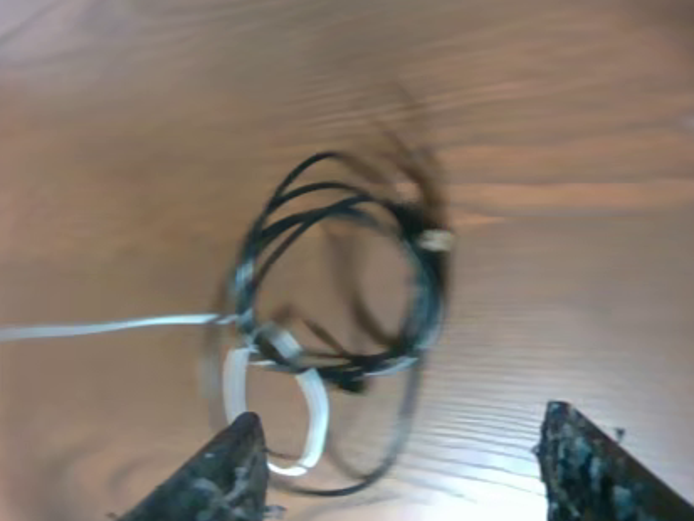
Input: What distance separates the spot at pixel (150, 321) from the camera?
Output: 507 millimeters
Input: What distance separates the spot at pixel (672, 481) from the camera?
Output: 272 millimeters
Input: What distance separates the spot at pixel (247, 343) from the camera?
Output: 441 millimeters
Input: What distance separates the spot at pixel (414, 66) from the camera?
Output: 378 millimeters
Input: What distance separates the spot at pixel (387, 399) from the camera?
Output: 370 millimeters
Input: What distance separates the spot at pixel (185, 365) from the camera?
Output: 479 millimeters
